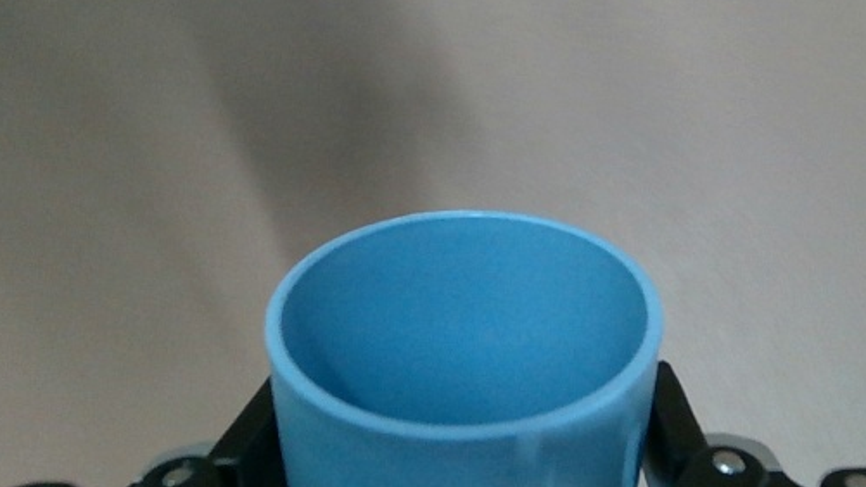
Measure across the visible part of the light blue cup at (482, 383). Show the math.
Actual span ≈ 6.7 cm
Endpoints: (273, 383), (652, 383)
Span in pixels = 652 - 273 = 379 px
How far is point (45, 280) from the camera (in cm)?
31.0
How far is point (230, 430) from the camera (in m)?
0.126
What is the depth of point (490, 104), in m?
0.314
